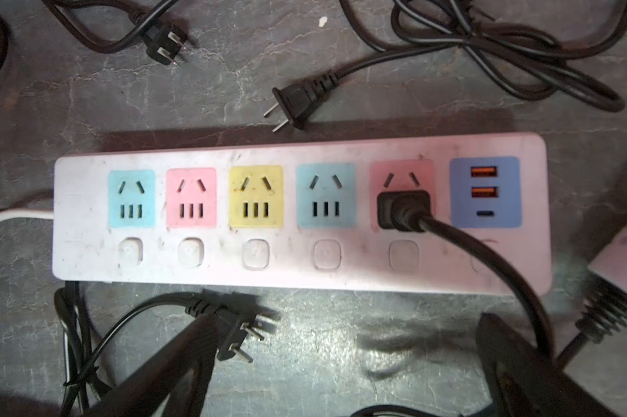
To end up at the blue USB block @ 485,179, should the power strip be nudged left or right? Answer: right
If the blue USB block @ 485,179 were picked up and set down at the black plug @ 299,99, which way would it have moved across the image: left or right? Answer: left
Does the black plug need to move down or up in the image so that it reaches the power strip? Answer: down
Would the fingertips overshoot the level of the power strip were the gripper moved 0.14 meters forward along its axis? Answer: yes
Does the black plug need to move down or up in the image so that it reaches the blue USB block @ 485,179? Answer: down
